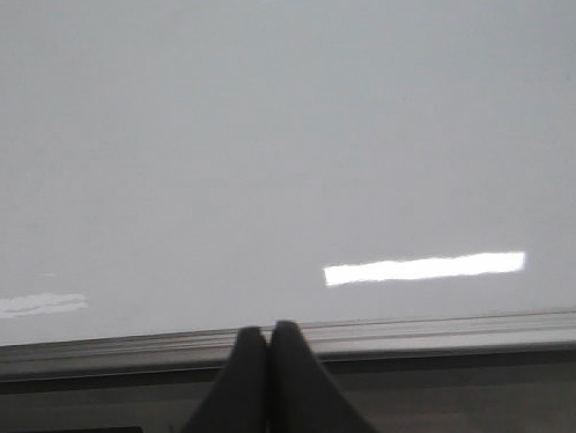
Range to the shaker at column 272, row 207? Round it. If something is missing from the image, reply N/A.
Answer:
N/A
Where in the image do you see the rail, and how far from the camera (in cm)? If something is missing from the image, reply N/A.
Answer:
column 208, row 347, 32 centimetres
